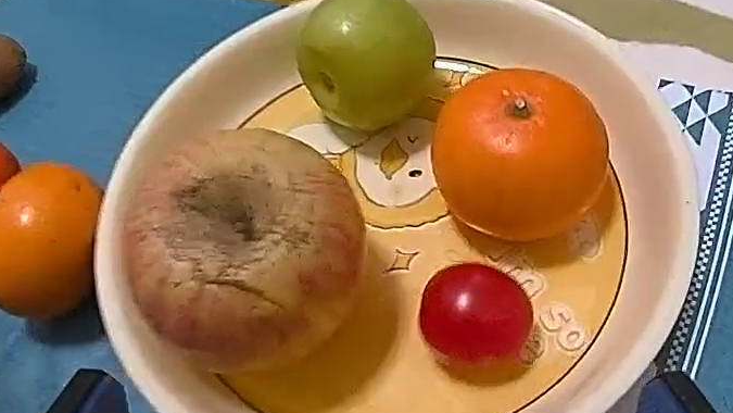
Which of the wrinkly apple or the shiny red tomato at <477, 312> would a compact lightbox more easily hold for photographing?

The shiny red tomato

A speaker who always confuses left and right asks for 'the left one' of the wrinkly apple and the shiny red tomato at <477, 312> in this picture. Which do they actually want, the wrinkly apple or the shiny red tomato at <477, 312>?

The shiny red tomato

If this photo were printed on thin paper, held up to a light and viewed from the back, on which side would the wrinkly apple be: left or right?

Right

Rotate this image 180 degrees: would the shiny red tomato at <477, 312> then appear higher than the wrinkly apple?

Yes

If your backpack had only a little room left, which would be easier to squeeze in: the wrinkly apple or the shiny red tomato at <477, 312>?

The shiny red tomato

